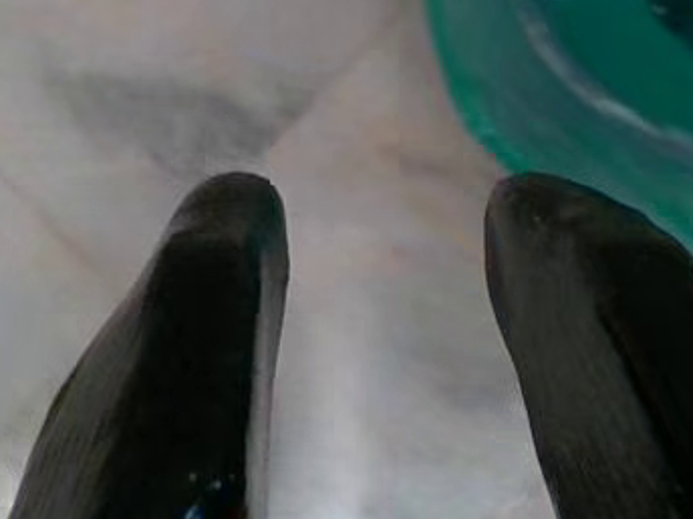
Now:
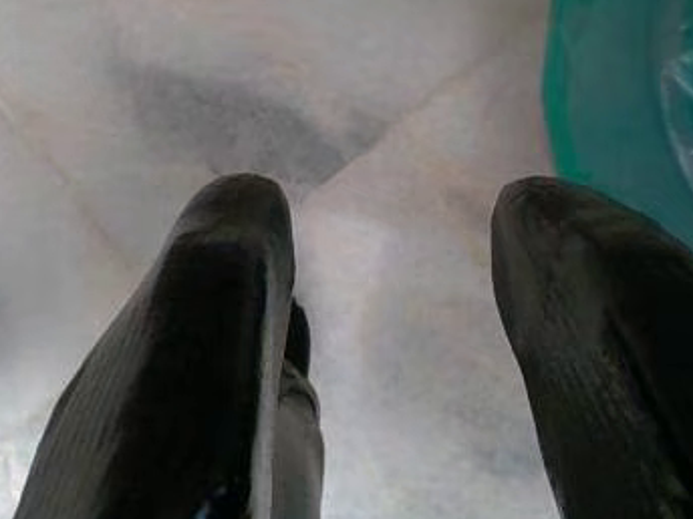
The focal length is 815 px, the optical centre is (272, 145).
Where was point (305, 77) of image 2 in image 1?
[229, 63]
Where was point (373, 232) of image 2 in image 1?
[313, 196]
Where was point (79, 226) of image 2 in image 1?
[35, 231]
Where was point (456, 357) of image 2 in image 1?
[408, 302]
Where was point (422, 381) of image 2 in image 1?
[379, 329]
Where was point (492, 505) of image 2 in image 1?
[464, 439]
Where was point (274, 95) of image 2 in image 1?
[203, 84]
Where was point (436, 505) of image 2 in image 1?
[410, 447]
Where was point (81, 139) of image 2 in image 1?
[28, 151]
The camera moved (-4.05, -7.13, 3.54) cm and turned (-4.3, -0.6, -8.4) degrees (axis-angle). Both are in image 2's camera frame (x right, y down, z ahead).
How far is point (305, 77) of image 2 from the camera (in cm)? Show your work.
In image 1: (229, 63)
Lens distortion: small
Without the rotation = (229, 63) rotated by (4.3, 0.6, 8.4) degrees = (254, -4)
Parallax in y = -4 - 77 = -81 px
Pixels from centre = -4 - 145 = -149 px
Depth = (focal length · move down - pixels from centre · move ahead) / parallax = (815 · (-7.13) - (-149) · 3.54) / (-81) = (-5810.95 - (-527.46)) / (-81) = -5283.49 / (-81) = 65.2 cm
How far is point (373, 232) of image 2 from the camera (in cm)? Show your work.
In image 1: (313, 196)
Lens distortion: small
Without the rotation = (313, 196) rotated by (4.3, 0.6, 8.4) degrees = (318, 141)
Parallax in y = 141 - 232 = -91 px
Pixels from centre = 141 - 145 = -4 px
Depth = (focal length · move down - pixels from centre · move ahead) / parallax = (815 · (-7.13) - (-4) · 3.54) / (-91) = (-5810.95 - (-14.16)) / (-91) = -5796.79 / (-91) = 63.7 cm
